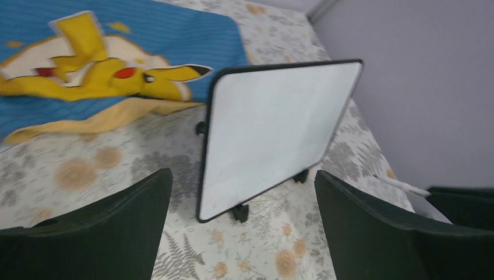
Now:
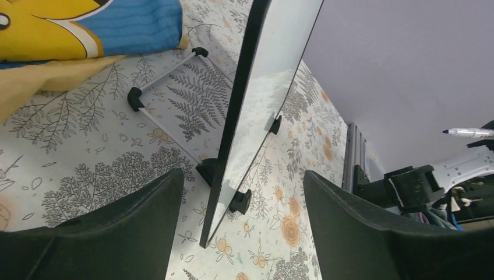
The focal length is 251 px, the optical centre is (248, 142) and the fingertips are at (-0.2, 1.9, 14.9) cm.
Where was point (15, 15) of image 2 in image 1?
[157, 77]
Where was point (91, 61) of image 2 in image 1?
[183, 102]
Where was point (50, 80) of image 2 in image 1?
[158, 107]
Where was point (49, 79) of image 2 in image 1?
[158, 106]
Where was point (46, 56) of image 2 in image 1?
[162, 96]
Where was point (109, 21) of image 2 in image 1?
[201, 84]
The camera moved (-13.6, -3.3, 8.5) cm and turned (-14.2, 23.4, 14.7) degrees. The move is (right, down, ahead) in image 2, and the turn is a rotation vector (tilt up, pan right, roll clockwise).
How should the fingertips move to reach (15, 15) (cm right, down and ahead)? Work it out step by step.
Match in image 1: (157, 77)
Lens distortion: small
Corrected for the turn = (157, 77) rotated by (14.2, -23.4, -14.7) degrees = (-42, 24)
Shift in x = -42 - 15 = -57 px
Pixels from centre = -42 - 248 = -290 px
Depth = (focal length × move right - pixels from centre × move ahead) / shift = (251 × (-13.6) - (-290) × 8.5) / (-57) = (-3413.6 - (-2465)) / (-57) = -948.6 / (-57) = 16.6 cm
Right of the camera = (x - centre x) × depth / focal length = (15 - 248) × 16.6 / 251 = -15.4 cm
Down from the camera = (y - centre y) × depth / focal length = (15 - 142) × 16.6 / 251 = -8.4 cm
Offset = (right, down, depth) - fingertips = (-15.4, -8.4, 16.6) - (-0.2, 1.9, 14.9) = (-15.2, -10.3, 1.7) cm
Between the fingers? no
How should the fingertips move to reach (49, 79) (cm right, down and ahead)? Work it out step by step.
Match in image 1: (158, 106)
Lens distortion: small
Corrected for the turn = (158, 106) rotated by (14.2, -23.4, -14.7) degrees = (-19, 67)
Shift in x = -19 - 49 = -68 px
Pixels from centre = -19 - 248 = -267 px
Depth = (focal length × move right - pixels from centre × move ahead) / shift = (251 × (-13.6) - (-267) × 8.5) / (-68) = (-3413.6 - (-2269.5)) / (-68) = -1144.1 / (-68) = 16.8 cm
Right of the camera ≈ -13.5 cm
Down from the camera ≈ -4.3 cm
Offset = (right, down, depth) - fingertips = (-13.5, -4.3, 16.8) - (-0.2, 1.9, 14.9) = (-13.3, -6.2, 1.9) cm
Between the fingers? no
